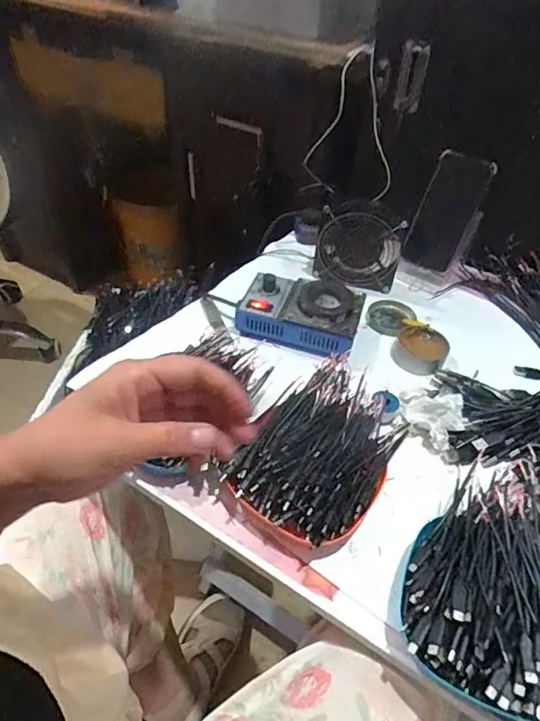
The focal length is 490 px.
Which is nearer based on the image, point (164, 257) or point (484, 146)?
point (484, 146)

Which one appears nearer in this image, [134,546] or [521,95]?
[134,546]

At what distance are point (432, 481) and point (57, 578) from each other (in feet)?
1.316

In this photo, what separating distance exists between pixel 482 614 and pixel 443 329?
1.286 feet

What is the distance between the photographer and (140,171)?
115.9 cm

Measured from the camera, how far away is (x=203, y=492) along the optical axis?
1.533 feet

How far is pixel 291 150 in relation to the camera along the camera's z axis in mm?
815

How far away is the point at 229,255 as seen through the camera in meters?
1.078

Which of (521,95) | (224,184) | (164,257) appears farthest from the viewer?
(164,257)

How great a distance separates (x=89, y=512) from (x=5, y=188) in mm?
757

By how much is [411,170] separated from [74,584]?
716 mm

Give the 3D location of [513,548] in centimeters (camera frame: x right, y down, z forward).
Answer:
(19.5, 15.0, 39.1)

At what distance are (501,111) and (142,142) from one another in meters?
0.706

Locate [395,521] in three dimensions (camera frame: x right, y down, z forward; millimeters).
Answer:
(117, 150, 456)

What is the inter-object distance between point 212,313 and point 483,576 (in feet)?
1.547

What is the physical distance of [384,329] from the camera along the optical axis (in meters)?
0.667

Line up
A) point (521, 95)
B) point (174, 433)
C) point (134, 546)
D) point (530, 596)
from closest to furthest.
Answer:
point (174, 433), point (530, 596), point (134, 546), point (521, 95)

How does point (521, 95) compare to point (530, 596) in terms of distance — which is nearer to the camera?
point (530, 596)

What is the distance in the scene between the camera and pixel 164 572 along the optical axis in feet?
2.044

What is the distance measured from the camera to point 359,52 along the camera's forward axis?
0.670 m

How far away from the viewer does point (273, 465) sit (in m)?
0.424

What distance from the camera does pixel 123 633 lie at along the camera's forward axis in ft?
1.797

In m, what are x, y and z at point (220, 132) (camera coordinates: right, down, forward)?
(-0.089, -0.407, 0.872)
